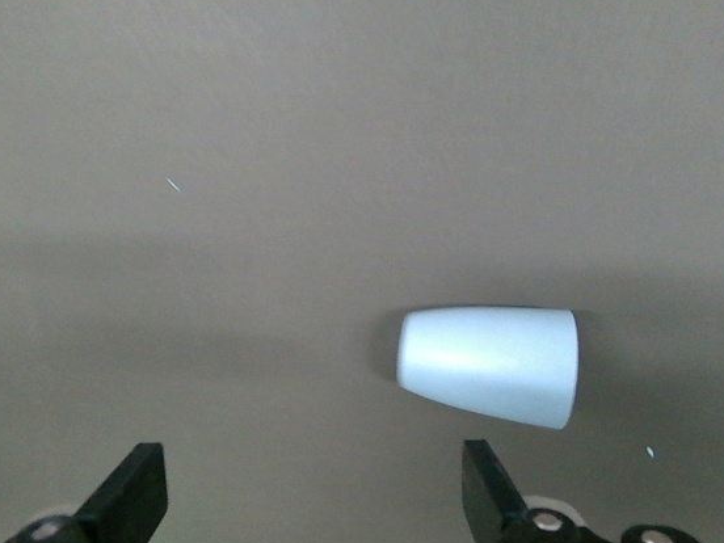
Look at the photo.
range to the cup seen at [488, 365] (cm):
32.3
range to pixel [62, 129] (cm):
37.4
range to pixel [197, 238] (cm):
38.3
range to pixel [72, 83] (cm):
36.5
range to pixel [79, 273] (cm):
40.4
